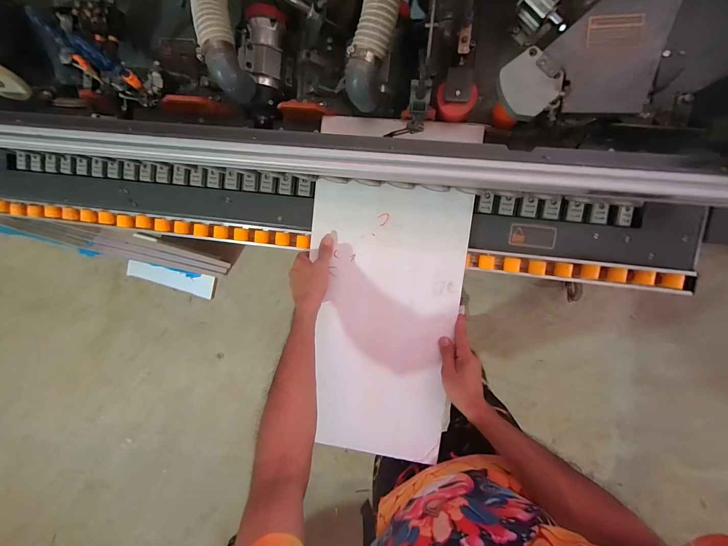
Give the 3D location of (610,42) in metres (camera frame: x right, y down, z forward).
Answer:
(0.345, -0.323, 0.445)

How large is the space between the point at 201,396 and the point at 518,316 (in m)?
1.51

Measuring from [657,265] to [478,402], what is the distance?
15.72 inches

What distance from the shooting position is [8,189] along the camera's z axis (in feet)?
2.35

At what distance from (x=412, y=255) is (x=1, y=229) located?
3.654 feet

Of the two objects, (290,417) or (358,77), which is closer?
(290,417)

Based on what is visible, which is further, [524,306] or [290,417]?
[524,306]

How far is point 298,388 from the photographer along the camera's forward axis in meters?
0.47

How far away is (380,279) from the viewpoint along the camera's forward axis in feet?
1.98

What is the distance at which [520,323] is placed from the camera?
132.9cm

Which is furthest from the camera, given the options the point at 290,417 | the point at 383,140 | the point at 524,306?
the point at 524,306

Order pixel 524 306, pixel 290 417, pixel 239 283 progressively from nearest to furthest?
pixel 290 417, pixel 524 306, pixel 239 283

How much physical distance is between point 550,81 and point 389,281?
0.39 metres

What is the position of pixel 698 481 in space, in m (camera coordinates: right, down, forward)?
(1.330, 0.832, 1.266)

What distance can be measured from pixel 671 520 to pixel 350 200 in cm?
187.0

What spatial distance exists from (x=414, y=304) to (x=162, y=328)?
1.41 meters

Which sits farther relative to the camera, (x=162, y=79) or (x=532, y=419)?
(x=532, y=419)

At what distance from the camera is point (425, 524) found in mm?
350

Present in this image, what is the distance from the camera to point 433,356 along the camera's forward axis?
1.936 ft

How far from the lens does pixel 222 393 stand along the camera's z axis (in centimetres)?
151.8

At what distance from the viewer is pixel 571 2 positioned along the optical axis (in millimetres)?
533

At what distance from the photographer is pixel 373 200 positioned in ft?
1.92

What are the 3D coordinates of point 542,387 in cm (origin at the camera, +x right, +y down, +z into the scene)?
(74.8, 47.7, 133.0)
